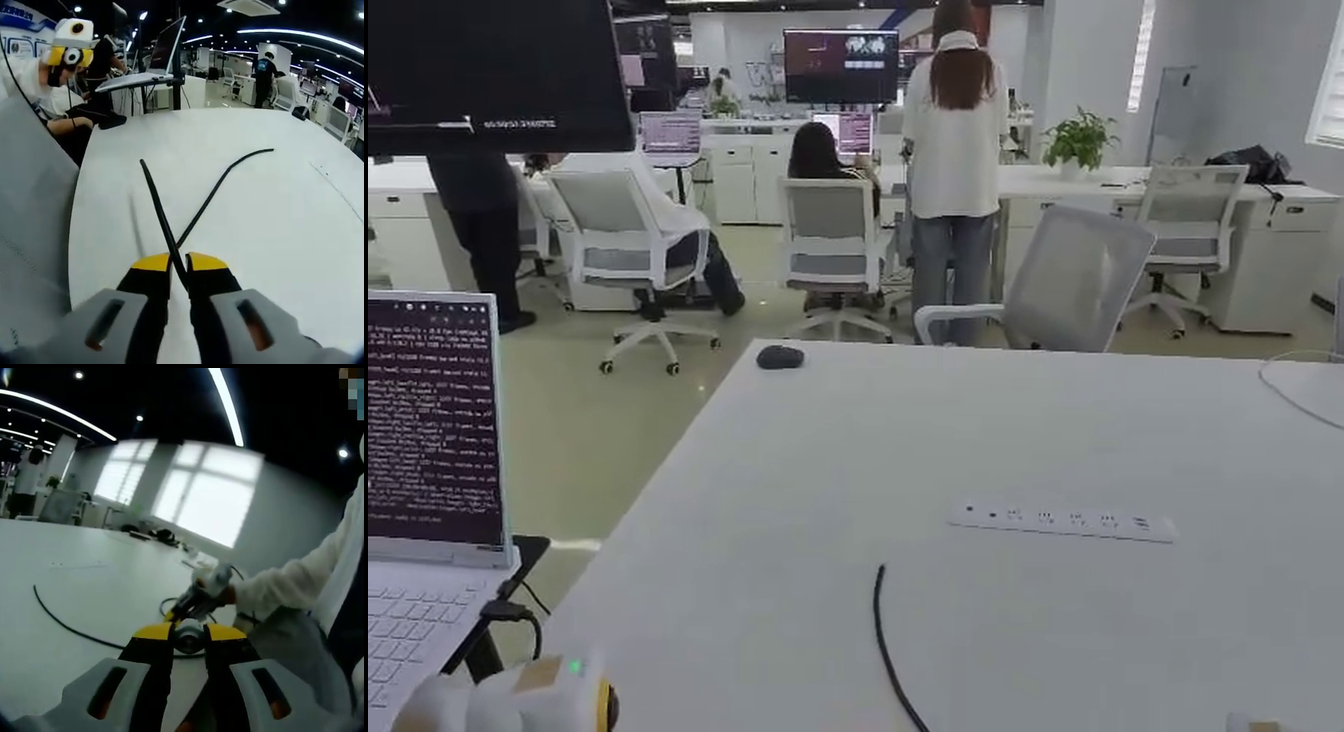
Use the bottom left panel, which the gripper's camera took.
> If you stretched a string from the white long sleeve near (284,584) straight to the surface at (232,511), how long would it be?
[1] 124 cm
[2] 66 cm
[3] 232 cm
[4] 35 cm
[3]
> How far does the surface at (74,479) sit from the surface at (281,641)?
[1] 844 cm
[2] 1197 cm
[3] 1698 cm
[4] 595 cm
[4]
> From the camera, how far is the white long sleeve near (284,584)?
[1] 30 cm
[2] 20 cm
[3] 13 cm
[1]
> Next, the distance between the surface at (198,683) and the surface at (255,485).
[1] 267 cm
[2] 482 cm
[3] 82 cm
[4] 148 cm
[1]
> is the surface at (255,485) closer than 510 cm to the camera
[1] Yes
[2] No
[1]
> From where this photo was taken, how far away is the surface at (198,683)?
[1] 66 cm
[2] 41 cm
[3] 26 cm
[3]
